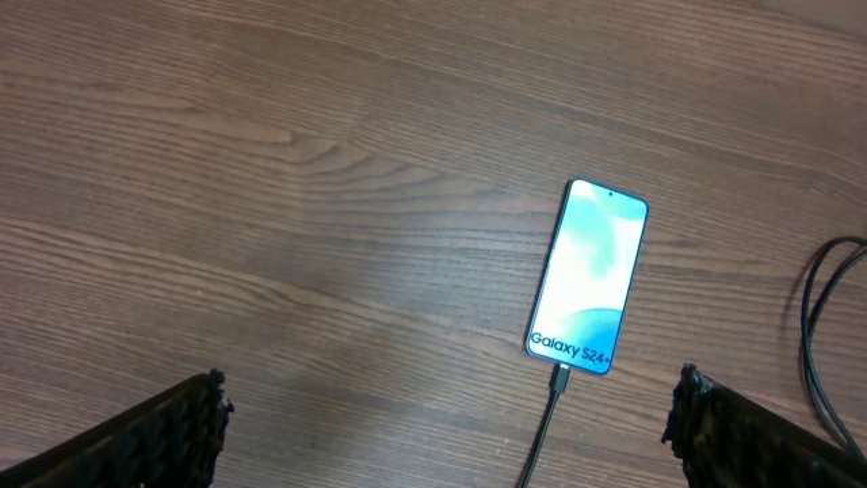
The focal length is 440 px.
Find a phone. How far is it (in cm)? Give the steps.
Position in the image: (573, 332)
Opposite edges: (565, 364), (611, 188)
Span in the image = √((611 - 565)² + (364 - 188)²) = 182 px
Actual span ≈ 15.7 cm
Distance from the camera = focal length · actual span / span in the image = 440 · 15.7 / 182 = 38.0 cm
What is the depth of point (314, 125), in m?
0.37
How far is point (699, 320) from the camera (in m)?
0.39
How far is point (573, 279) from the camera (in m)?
0.37
